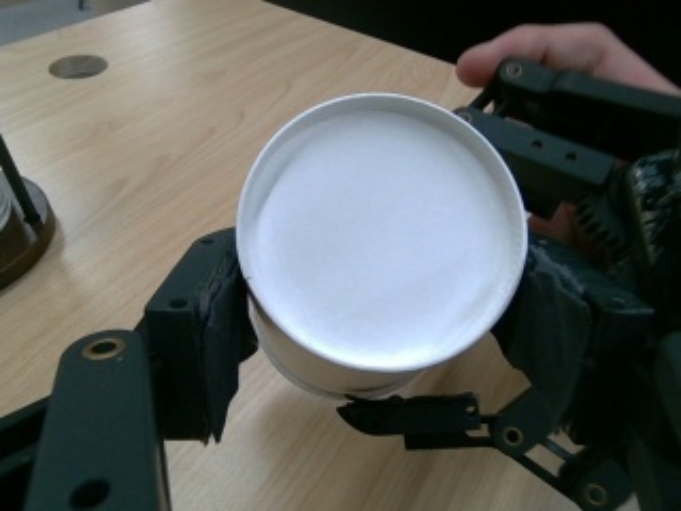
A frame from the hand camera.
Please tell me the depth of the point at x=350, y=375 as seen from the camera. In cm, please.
8.7 cm
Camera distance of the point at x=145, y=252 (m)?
0.262 m
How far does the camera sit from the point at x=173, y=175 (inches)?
12.3 in
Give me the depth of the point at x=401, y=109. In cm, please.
9.5 cm
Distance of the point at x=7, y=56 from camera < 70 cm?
Yes
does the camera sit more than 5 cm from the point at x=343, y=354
Yes
